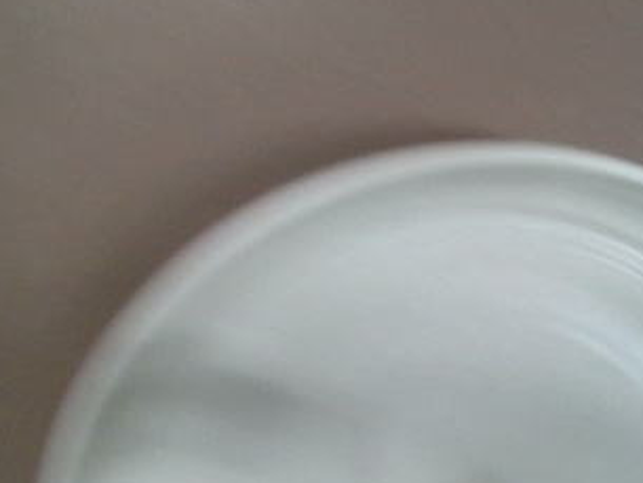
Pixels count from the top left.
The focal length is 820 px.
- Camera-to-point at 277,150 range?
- 19.0 centimeters.
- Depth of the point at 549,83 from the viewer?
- 18.7 centimeters.
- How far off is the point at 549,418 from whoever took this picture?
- 19.4 centimeters.
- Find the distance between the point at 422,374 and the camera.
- 19.2 centimeters.
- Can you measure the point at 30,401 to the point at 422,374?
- 9.5 centimeters.
